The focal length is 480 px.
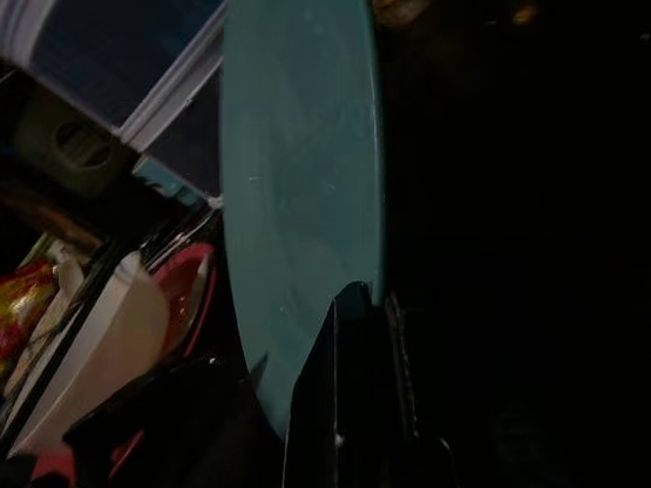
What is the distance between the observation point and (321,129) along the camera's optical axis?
15.2 centimetres

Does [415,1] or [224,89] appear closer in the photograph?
[224,89]

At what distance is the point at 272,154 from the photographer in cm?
19.6

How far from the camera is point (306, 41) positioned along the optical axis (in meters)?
0.153

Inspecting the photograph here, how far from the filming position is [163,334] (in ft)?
1.256

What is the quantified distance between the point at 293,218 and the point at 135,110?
0.345 meters

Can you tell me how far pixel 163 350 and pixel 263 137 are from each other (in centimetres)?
23.5

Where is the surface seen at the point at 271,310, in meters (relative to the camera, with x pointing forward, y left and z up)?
(0.203, 0.023, -0.028)

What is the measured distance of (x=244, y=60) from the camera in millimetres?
206

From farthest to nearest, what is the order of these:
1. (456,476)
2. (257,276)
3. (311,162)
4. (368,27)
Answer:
(257,276), (311,162), (368,27), (456,476)

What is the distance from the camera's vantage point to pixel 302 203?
0.568ft

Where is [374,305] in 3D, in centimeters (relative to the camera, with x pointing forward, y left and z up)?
(9.4, -1.0, -1.2)

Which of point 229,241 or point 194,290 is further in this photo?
point 194,290

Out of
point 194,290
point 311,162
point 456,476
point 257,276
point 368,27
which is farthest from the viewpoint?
point 194,290

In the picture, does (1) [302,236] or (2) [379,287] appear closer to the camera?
(2) [379,287]

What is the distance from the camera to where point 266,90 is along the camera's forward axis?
192mm

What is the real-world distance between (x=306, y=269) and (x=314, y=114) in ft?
0.178

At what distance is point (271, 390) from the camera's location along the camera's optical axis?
0.190 meters

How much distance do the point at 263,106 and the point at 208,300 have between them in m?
0.225

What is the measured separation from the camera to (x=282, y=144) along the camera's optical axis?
0.186 metres

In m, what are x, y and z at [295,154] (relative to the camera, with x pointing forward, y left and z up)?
(0.175, 0.011, 0.033)

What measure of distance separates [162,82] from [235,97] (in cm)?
25.8

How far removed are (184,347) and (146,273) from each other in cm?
8.6
